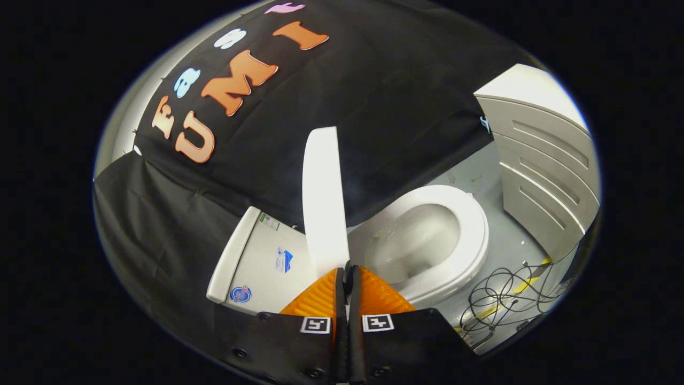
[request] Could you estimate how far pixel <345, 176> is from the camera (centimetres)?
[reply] 106.9
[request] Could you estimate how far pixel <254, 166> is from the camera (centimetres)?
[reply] 94.5
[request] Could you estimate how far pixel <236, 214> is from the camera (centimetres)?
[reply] 108.3
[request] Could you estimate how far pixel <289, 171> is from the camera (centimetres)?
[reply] 100.3
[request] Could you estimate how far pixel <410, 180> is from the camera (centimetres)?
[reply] 113.2
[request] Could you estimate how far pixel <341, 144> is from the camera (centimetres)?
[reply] 91.6
